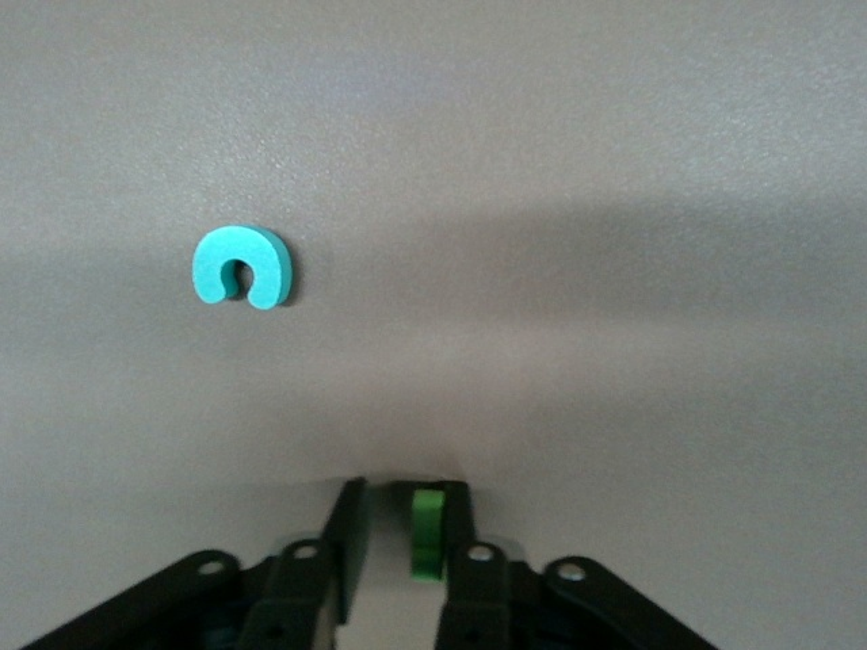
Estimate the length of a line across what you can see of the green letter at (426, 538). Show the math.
Real size ≈ 2.4 cm
Edge pixels: (426, 580), (428, 489)
Apparent size = √((428 - 426)² + (580 - 489)²) = 91 px
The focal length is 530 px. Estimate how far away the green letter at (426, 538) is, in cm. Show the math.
Depth = focal length × real size / apparent size = 530 × 2.4 / 91 = 14.0 cm
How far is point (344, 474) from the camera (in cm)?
15.7
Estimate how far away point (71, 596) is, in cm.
17.4
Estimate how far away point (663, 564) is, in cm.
15.6
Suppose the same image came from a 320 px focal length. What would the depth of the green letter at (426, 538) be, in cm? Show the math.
Depth = focal length × real size / apparent size = 320 × 2.4 / 91 = 8.4 cm
